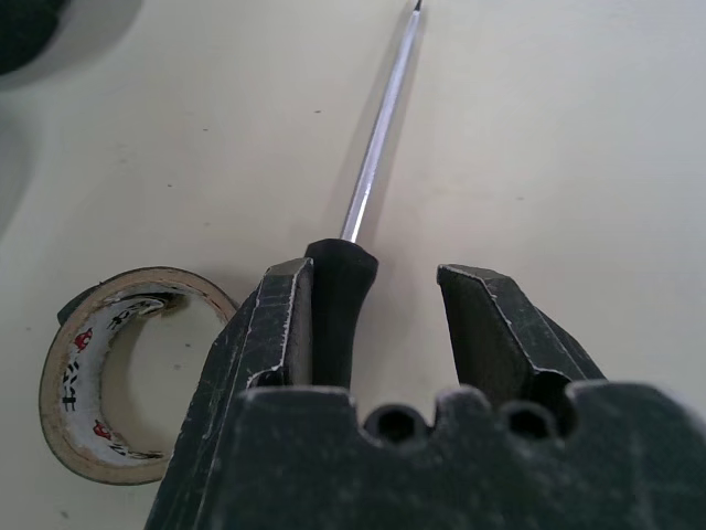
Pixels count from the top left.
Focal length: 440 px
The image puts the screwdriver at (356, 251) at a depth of 126 mm.
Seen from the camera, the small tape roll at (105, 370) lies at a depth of 120 mm.
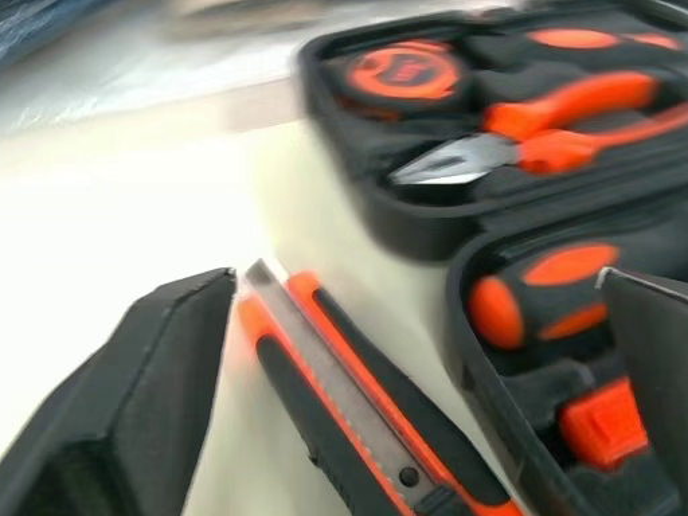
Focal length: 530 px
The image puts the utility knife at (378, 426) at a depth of 138 mm.
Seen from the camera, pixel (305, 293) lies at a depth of 173 mm.
